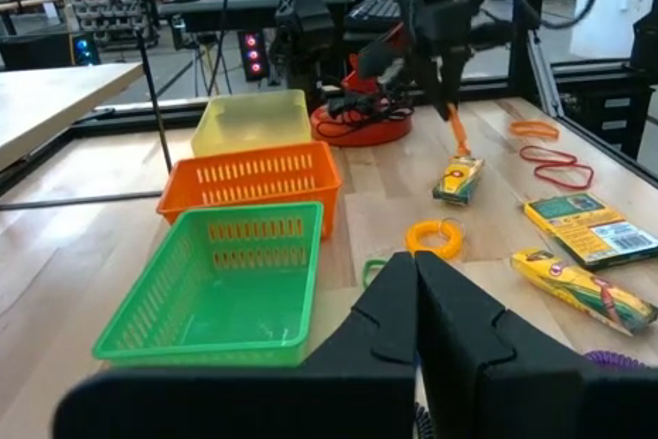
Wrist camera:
Which side would I find the green tray at (217, 306) on relative to my fingers, left or right?
=> left
Compute the x-y correction (end-effector frame, no approach) needed to point the gripper at the yellow crayon box at (565, 281). Round it. Write numbers in words.
=> twelve centimetres to the right / eleven centimetres down
gripper to the orange tray at (289, 172): go left or go right?
=> left
What is the depth gap between the gripper fingertips and the yellow crayon box at (565, 281), along the approach direction only? Round it. Write numbers in words.
=> eighteen centimetres
